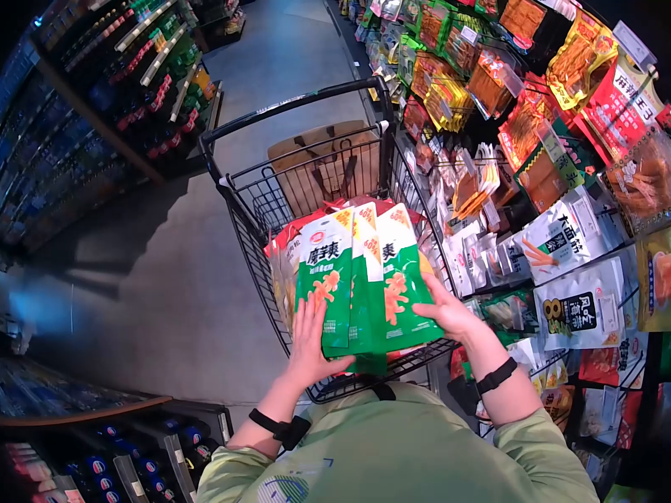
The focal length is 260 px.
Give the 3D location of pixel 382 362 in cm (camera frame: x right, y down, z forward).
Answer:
(8.3, 19.6, 42.4)

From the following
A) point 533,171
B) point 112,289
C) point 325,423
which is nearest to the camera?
point 325,423

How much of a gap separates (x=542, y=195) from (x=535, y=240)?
0.191 metres

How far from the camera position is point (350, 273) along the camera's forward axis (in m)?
0.444

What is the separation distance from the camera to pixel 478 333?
1.114 feet

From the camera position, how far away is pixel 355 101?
1.940 meters

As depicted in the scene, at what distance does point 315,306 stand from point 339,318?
2.07 inches

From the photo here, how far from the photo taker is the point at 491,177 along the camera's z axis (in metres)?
0.712

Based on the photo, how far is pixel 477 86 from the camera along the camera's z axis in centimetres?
67.3

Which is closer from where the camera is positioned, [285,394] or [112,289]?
[285,394]

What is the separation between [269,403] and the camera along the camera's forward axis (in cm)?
36.6

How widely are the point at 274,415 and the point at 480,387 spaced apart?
0.333 meters

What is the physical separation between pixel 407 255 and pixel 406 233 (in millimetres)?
43

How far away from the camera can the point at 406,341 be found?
414mm

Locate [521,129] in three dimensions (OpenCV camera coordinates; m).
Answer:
(0.577, -0.386, 0.584)

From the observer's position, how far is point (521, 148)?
2.002 ft

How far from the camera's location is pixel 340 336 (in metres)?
0.410

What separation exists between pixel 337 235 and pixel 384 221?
96 mm

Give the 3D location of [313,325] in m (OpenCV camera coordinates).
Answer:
(-0.038, 0.127, 0.428)

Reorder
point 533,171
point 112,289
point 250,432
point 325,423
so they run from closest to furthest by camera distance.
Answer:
point 250,432 < point 325,423 < point 533,171 < point 112,289

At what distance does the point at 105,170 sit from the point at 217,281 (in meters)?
1.620

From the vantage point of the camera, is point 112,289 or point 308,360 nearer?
point 308,360
